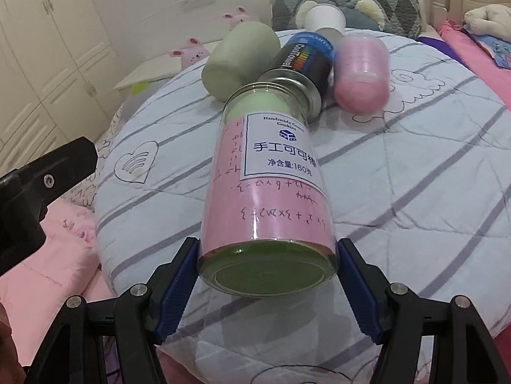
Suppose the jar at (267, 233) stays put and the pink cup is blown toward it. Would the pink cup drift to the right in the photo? no
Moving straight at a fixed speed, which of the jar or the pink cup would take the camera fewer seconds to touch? the jar
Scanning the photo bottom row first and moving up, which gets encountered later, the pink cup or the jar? the pink cup
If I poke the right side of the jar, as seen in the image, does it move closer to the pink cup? no
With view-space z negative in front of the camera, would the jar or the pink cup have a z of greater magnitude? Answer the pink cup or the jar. the pink cup
